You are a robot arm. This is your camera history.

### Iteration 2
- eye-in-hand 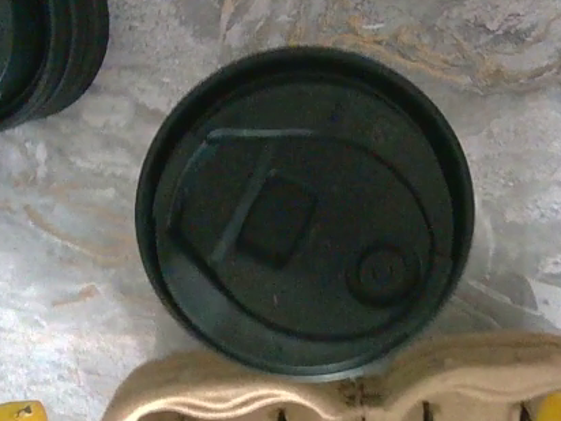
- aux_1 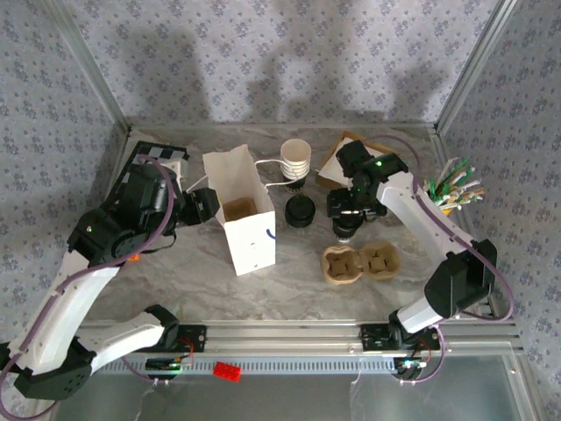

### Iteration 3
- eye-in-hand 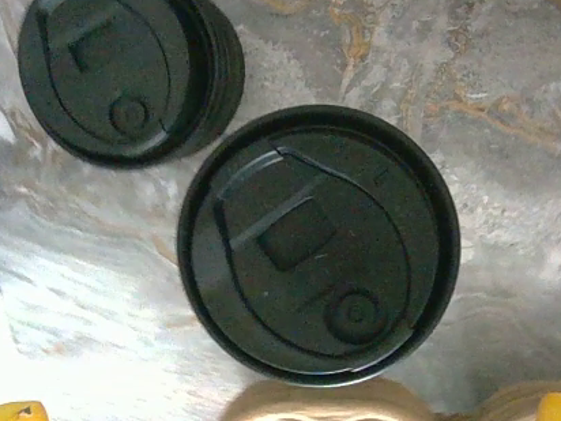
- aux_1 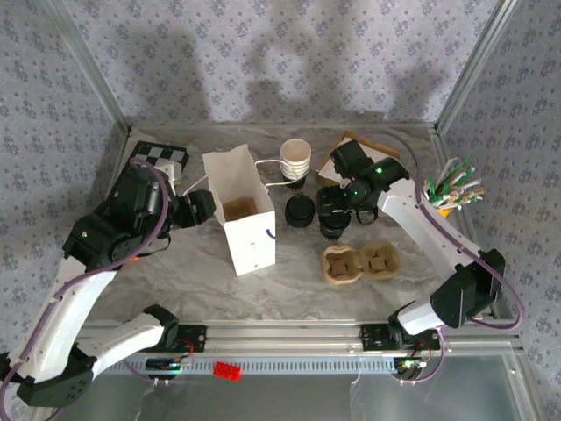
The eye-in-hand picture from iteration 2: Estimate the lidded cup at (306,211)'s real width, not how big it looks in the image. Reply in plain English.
Maybe 0.082m.
